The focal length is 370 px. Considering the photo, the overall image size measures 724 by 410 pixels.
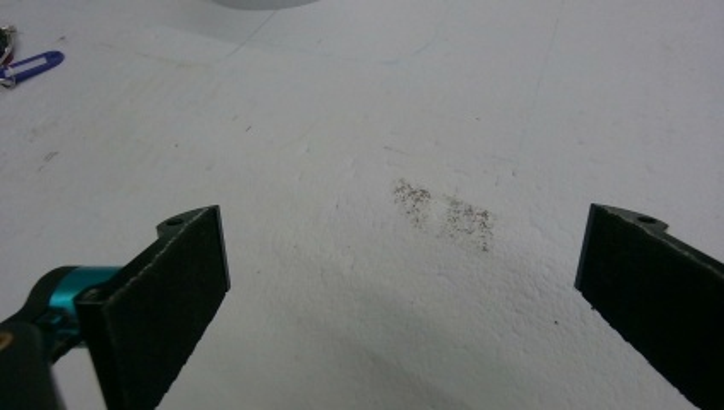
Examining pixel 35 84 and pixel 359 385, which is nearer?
pixel 359 385

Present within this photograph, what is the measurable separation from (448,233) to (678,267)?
0.100 metres

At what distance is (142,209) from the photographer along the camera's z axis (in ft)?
0.643

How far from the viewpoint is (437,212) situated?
17.3cm

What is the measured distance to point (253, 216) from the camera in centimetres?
18.5

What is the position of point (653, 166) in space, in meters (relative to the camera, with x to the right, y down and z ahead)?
(0.136, -0.018, 0.172)

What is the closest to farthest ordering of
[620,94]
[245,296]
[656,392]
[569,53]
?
1. [656,392]
2. [245,296]
3. [620,94]
4. [569,53]

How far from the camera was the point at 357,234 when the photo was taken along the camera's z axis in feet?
0.564

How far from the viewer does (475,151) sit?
0.620 ft

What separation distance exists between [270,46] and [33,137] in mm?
166

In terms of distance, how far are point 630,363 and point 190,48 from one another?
315 millimetres

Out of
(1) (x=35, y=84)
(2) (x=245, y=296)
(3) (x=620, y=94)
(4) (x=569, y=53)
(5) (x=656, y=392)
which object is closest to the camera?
(5) (x=656, y=392)

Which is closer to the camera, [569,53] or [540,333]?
[540,333]

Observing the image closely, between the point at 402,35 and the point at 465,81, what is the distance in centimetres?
6.2

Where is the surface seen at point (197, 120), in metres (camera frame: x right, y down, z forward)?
(-0.102, -0.052, 0.229)

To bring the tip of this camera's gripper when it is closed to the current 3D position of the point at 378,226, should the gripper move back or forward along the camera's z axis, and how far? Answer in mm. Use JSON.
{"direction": "forward", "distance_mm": 61}

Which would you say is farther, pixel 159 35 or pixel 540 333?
pixel 159 35

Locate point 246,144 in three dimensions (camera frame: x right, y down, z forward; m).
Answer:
(-0.066, -0.034, 0.213)

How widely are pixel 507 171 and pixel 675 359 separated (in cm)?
12.0

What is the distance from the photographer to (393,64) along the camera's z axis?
0.235 m

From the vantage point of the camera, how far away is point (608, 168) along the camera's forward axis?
6.84 inches

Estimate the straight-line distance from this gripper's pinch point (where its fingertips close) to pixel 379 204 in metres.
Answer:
0.067

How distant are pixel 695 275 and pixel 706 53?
0.708ft

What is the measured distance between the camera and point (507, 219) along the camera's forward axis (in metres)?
0.166

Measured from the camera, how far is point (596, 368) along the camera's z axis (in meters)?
0.131

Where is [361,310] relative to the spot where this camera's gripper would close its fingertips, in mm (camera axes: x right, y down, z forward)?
(-9, 37, 40)

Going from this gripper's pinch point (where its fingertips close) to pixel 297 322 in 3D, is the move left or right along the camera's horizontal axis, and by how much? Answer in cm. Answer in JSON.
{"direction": "left", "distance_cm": 3.5}
